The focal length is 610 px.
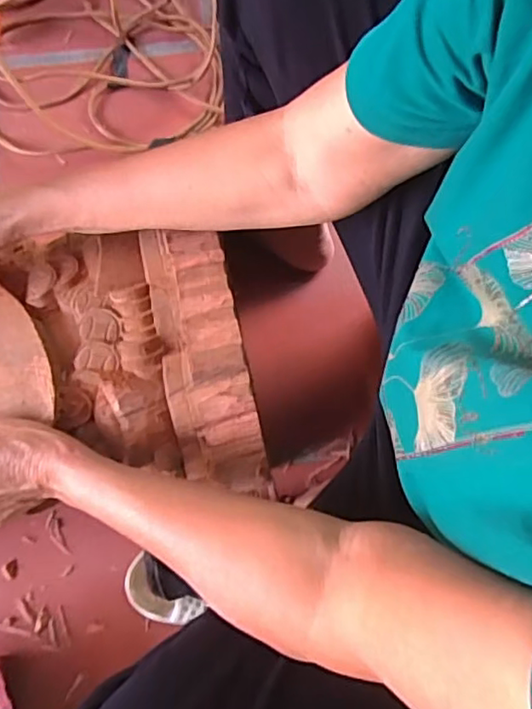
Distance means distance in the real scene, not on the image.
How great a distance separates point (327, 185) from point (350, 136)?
0.046 m

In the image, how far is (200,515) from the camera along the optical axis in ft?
1.263

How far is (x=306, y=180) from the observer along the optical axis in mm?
379

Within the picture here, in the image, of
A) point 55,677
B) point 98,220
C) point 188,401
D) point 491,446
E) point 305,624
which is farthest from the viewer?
point 55,677

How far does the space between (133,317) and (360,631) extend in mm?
288

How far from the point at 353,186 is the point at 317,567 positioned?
0.221m

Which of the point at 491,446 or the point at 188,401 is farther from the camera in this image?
the point at 188,401

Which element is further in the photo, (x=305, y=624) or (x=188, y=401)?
(x=188, y=401)

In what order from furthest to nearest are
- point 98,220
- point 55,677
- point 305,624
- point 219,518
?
point 55,677 > point 98,220 > point 219,518 > point 305,624

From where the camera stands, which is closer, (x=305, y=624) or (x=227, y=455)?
(x=305, y=624)

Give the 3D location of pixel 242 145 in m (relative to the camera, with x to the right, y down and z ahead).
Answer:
(-0.016, -0.140, 0.389)

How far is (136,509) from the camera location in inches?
15.94

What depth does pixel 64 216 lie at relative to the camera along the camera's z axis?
421 mm

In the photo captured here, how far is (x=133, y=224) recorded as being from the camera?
1.405 feet

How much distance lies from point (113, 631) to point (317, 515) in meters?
0.370

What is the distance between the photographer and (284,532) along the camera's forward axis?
0.358 meters

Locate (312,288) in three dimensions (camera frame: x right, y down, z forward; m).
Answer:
(0.053, -0.078, 0.686)

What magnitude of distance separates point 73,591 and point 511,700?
0.526 meters

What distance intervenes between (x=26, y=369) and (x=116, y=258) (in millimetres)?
112

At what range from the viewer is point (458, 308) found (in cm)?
36.4

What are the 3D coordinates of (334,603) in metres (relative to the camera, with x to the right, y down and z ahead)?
(0.034, 0.121, 0.321)

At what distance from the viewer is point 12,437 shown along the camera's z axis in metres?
0.448

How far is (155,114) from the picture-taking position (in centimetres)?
72.6
